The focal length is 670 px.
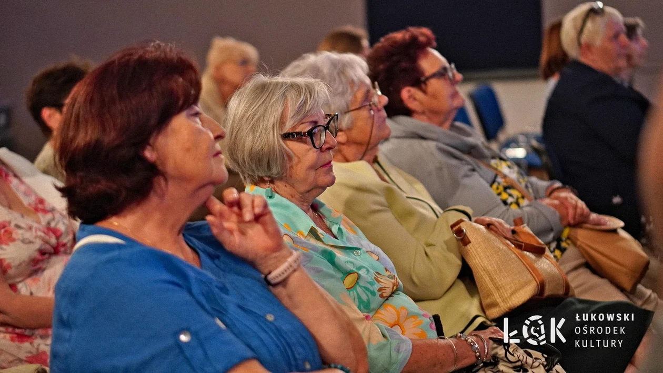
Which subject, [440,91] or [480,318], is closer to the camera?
[480,318]

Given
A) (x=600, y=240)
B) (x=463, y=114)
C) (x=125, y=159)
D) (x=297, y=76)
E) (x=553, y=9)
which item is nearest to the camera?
(x=125, y=159)

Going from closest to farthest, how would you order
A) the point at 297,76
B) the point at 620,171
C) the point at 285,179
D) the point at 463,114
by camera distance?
the point at 285,179
the point at 297,76
the point at 620,171
the point at 463,114

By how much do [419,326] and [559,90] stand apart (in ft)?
7.95

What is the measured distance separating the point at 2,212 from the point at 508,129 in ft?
19.9

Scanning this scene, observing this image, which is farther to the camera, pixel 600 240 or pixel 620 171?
pixel 620 171

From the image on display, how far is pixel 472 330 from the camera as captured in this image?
2133 millimetres

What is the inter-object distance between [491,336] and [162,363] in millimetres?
1131

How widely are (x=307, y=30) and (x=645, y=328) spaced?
516 centimetres

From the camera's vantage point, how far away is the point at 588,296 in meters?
2.66

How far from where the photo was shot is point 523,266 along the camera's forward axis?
2176 millimetres

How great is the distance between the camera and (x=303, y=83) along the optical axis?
6.19 feet

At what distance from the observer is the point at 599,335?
2162 millimetres

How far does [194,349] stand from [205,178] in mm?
364

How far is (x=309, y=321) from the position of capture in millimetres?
1438

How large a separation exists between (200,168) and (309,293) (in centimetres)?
35

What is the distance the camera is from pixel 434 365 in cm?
179

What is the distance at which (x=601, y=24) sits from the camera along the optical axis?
3.98m

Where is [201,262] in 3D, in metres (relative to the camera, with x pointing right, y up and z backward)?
(-0.28, -0.16, -1.45)

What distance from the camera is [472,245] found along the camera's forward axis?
2.22 m

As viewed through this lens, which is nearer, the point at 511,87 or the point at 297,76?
the point at 297,76

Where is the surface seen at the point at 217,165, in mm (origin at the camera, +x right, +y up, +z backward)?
(-242, 43, -1421)

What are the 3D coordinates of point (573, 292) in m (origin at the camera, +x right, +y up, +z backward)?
(0.86, -0.38, -2.39)
